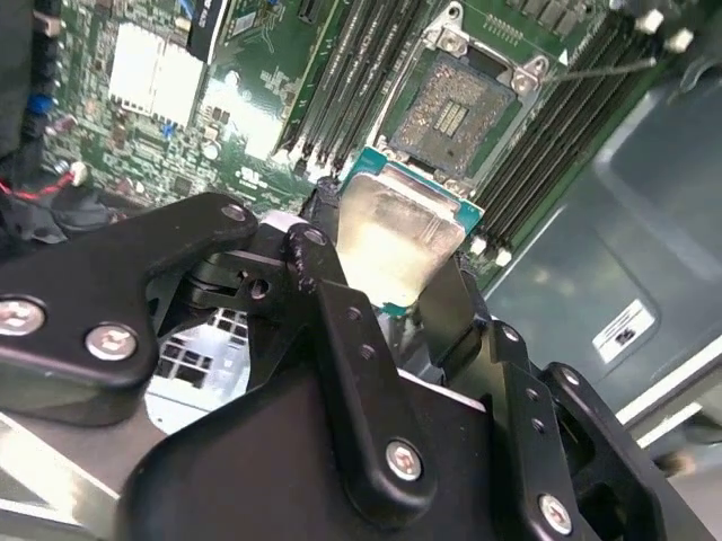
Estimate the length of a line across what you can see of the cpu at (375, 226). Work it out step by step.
Real span ≈ 4.0 cm
Edge pixels: (339, 206), (442, 264)
Span in pixels = √((442 − 339)² + (264 − 206)²) = 118 px
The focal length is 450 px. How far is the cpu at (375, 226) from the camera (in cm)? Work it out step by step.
Distance from the camera = focal length × real span ÷ span in pixels = 450 × 4.0 ÷ 118 = 15.3 cm
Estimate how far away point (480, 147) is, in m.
0.267
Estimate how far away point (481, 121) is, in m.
0.258
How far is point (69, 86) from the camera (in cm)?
25.2
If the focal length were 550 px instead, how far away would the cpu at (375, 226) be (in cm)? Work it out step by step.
Distance from the camera = focal length × real span ÷ span in pixels = 550 × 4.0 ÷ 118 = 18.6 cm
